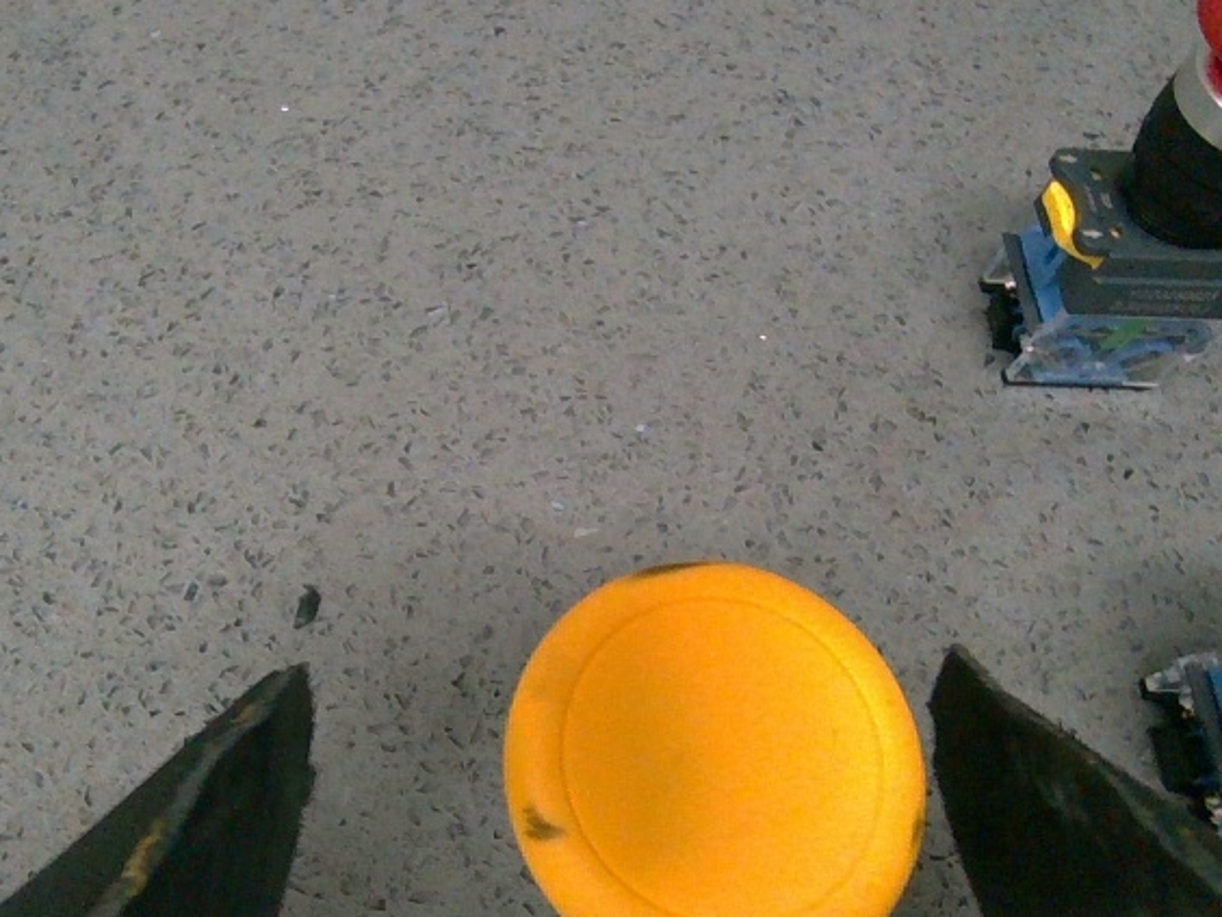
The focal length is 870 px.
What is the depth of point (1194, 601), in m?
0.16
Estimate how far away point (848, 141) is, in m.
0.22
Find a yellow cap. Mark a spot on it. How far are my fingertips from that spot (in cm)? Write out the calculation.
Where the fingertips would meet: pixel (603, 687), depth ≈ 10.2 cm
Yellow cap: pixel (711, 781), depth ≈ 7.7 cm
Ahead = object depth − fingertip depth = 7.7 − 10.2 = -2.5 cm
Right of the fingertips ≈ 0.7 cm
Down from the fingertips ≈ 0.3 cm
Straight-line distance = √(ahead² + right² + down²) = √((-2.5)² + 0.7² + 0.3²) = 2.6 cm
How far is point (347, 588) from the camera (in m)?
0.16
